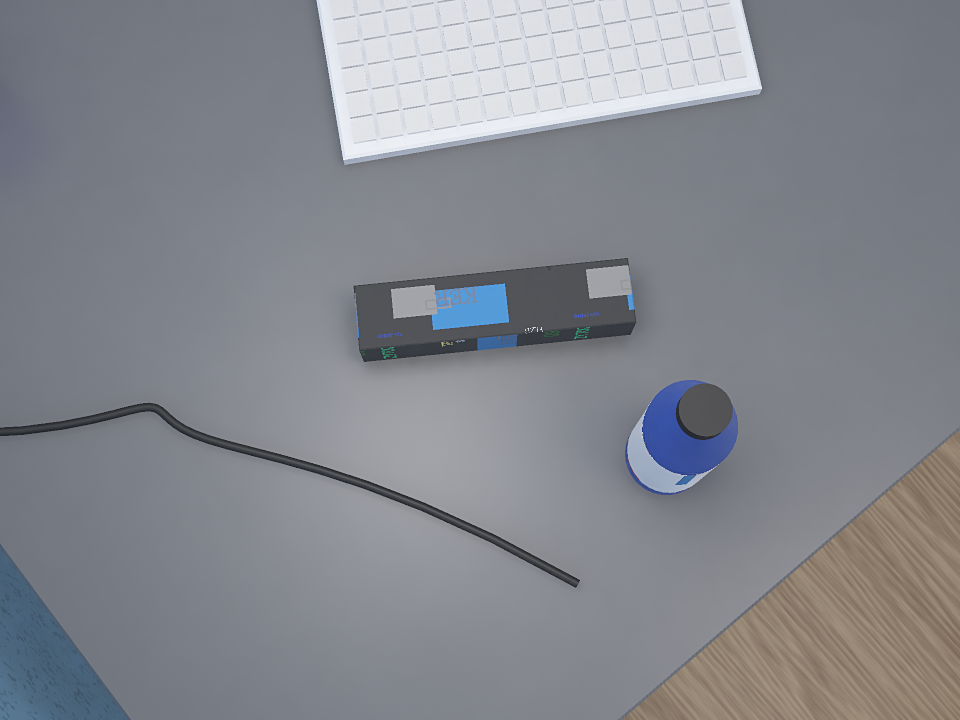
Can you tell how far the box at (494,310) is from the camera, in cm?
The box at (494,310) is at a depth of 93.7 cm.
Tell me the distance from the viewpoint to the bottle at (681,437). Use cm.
The bottle at (681,437) is at a depth of 80.5 cm.
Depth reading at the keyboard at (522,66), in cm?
The keyboard at (522,66) sits 100.0 cm from the camera.
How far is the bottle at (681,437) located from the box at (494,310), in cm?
The straight-line distance between the bottle at (681,437) and the box at (494,310) is 18.6 cm.
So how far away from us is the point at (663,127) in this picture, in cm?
The point at (663,127) lies at roughly 100.5 cm from the camera.
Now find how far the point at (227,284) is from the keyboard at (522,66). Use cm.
The segment joining the keyboard at (522,66) and the point at (227,284) has a length of 25.9 cm.
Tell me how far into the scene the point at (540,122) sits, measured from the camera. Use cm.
Relative to the camera, the point at (540,122) sits at a depth of 99.1 cm.
